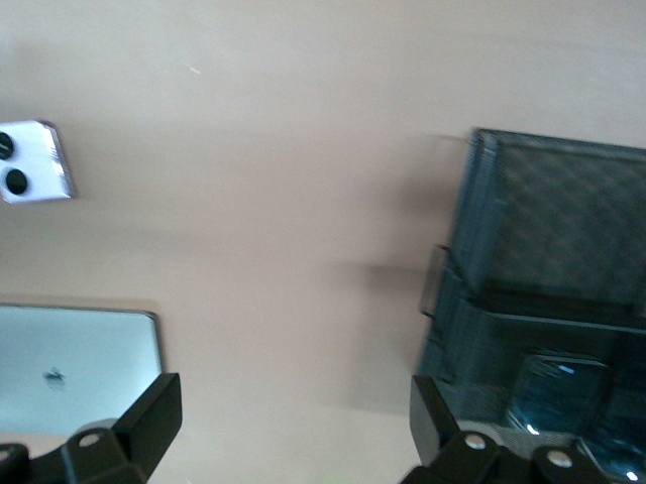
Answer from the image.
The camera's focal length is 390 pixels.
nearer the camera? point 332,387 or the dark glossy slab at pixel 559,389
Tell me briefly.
The dark glossy slab at pixel 559,389 is closer to the camera.
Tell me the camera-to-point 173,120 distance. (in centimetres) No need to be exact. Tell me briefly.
Roughly 43 cm from the viewpoint.
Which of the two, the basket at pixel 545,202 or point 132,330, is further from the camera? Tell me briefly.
Looks like point 132,330.
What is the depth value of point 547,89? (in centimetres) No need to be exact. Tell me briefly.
That's 39 cm.
